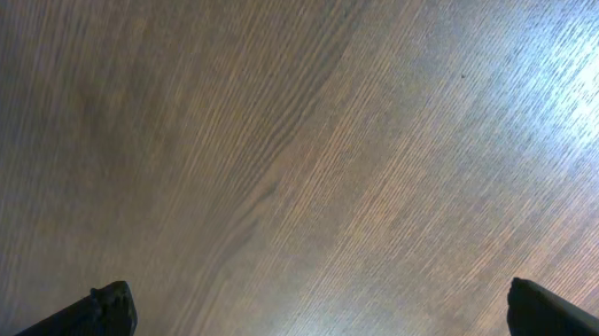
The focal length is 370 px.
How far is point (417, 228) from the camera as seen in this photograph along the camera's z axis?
1.000 feet

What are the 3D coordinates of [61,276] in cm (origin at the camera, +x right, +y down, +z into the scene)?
(-22.0, 10.1, 35.1)

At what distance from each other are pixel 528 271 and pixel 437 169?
128 mm

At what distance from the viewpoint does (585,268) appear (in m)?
0.31

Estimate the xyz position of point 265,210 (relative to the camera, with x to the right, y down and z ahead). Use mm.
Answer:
(-28, 35, 310)

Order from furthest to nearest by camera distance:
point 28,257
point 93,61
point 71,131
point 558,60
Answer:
1. point 28,257
2. point 71,131
3. point 93,61
4. point 558,60

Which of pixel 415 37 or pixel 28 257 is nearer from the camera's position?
pixel 415 37

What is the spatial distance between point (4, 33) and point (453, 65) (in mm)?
326

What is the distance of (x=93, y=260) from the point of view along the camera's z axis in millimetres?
341

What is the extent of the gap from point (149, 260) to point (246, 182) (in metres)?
0.12

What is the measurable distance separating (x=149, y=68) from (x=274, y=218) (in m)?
0.15

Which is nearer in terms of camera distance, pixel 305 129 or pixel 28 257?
pixel 305 129

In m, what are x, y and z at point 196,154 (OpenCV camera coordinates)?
(-0.081, -0.011, 0.297)

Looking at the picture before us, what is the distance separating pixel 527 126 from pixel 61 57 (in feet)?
1.15

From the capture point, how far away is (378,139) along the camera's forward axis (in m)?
0.28

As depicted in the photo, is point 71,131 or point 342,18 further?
point 71,131

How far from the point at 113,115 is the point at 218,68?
0.09 meters

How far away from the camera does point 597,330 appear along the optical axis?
0.06m

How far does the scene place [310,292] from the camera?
13.20 inches

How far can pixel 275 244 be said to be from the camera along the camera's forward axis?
1.052 feet

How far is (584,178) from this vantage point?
10.99 inches

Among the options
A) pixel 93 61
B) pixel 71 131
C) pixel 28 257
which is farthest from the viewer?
pixel 28 257

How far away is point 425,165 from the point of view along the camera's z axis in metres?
0.28
